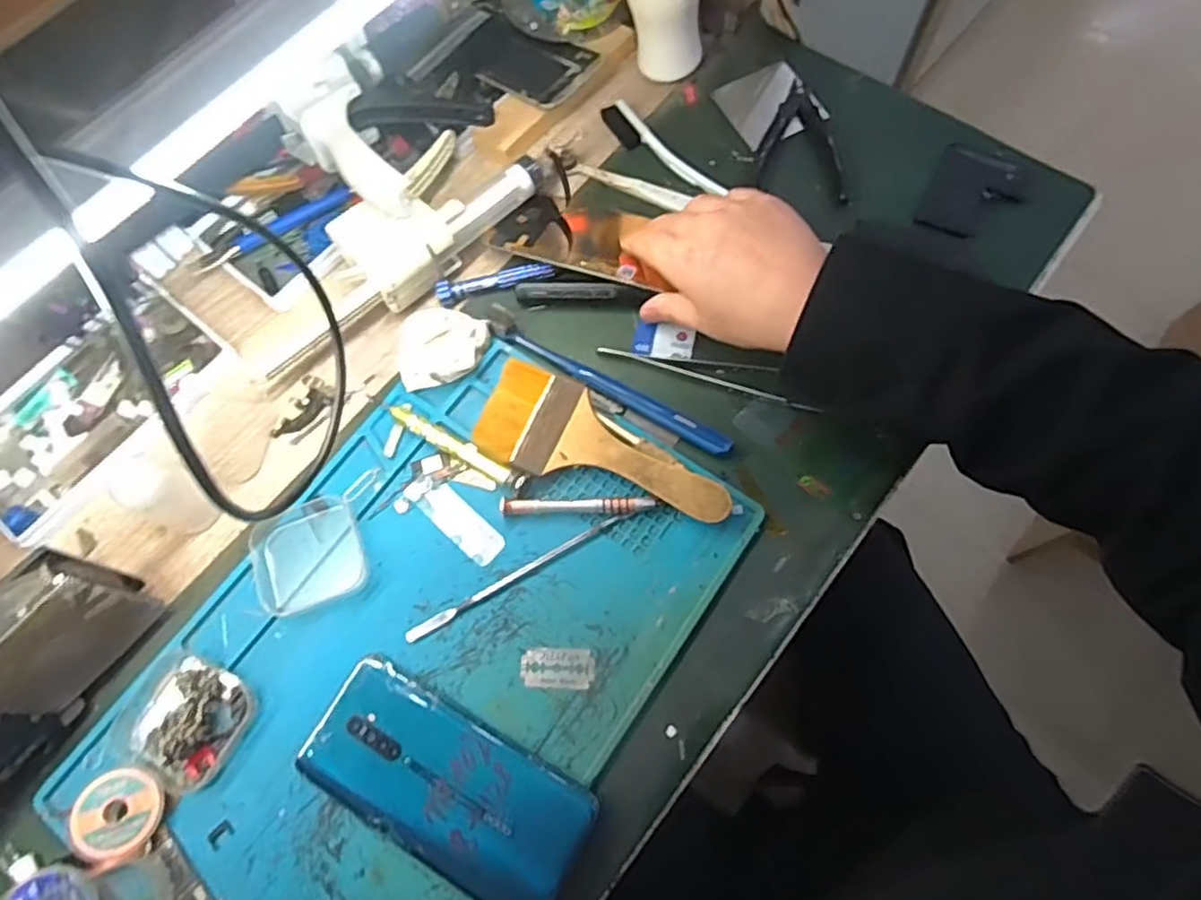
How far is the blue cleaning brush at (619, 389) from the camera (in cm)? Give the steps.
Opposite edges: (488, 315), (728, 455)
Real span across the line of sight ≈ 18.1 cm
Span in pixels = √((728 - 488)² + (455 - 315)²) = 278 px
Focal length ≈ 690 px
Distance = focal length × real span / span in pixels = 690 × 18.1 / 278 = 44.9 cm
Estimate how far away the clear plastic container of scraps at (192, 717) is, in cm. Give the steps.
Opposite edges: (236, 674), (165, 784)
Real span across the line of sight ≈ 7.4 cm
Span in pixels = √((236 - 165)² + (784 - 674)²) = 131 px
Distance = focal length × real span / span in pixels = 690 × 7.4 / 131 = 39.0 cm
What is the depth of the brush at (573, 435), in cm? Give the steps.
Opposite edges: (484, 404), (733, 504)
Real span across the line of sight ≈ 16.6 cm
Span in pixels = √((733 - 484)² + (504 - 404)²) = 268 px
Distance = focal length × real span / span in pixels = 690 × 16.6 / 268 = 42.7 cm
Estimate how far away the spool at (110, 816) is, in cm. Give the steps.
Opposite edges: (68, 815), (164, 815)
Real span across the line of sight ≈ 5.2 cm
Span in pixels = 164 - 68 = 96 px
Distance = focal length × real span / span in pixels = 690 × 5.2 / 96 = 37.4 cm
